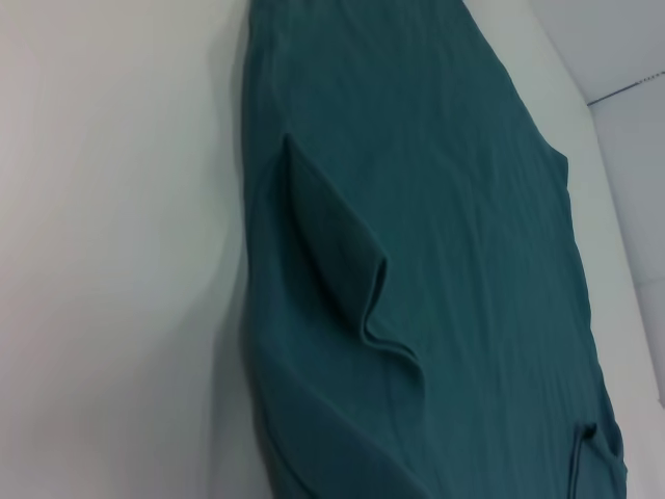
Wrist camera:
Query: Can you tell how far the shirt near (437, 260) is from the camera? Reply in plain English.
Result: From the lens, the shirt near (437, 260) is about 42.0 cm away.
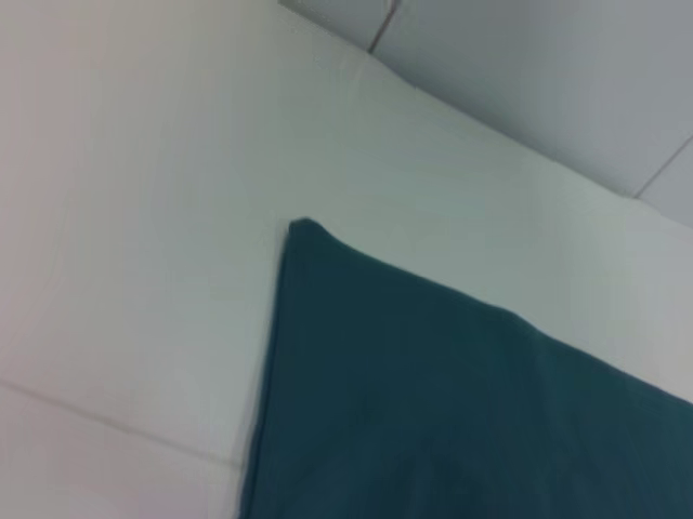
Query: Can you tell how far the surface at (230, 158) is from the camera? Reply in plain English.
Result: From the lens, the surface at (230, 158) is about 46.9 cm away.
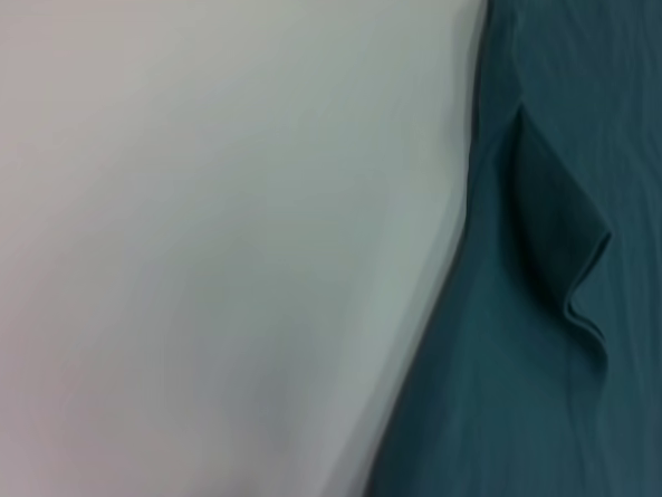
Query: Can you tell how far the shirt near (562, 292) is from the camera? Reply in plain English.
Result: From the lens, the shirt near (562, 292) is about 30.0 cm away.
